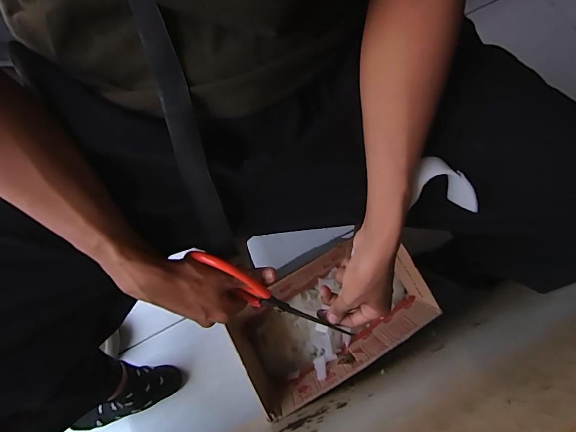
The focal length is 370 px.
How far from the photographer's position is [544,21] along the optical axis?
1029mm

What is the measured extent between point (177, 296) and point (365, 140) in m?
0.234

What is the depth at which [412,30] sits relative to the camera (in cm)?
26.7

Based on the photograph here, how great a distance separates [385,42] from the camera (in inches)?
11.15

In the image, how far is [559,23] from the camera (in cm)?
101.2

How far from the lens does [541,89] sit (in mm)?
349

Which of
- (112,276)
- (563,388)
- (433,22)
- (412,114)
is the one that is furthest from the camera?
(112,276)

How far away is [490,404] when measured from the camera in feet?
0.689

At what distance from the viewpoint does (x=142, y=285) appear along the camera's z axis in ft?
1.134

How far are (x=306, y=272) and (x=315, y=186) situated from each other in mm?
277

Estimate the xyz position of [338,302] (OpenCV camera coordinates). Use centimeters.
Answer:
(5.7, 9.6, 40.6)

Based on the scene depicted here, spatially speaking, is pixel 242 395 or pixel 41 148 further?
pixel 242 395

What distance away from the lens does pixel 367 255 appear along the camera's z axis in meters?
0.357

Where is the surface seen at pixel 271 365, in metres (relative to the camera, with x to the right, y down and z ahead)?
(-0.027, 0.255, 0.632)

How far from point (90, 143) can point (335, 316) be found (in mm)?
305

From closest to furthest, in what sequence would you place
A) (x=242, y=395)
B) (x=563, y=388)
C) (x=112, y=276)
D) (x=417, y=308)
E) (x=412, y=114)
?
(x=563, y=388) < (x=412, y=114) < (x=112, y=276) < (x=417, y=308) < (x=242, y=395)

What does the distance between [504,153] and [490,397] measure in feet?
0.960

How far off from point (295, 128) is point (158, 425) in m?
0.717

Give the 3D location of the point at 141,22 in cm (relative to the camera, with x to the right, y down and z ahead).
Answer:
(-10.5, -13.8, 26.3)

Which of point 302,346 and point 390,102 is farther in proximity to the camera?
point 302,346

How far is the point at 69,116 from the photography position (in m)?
0.309

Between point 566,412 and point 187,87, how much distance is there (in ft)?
0.994

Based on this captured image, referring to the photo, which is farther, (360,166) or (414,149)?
(360,166)
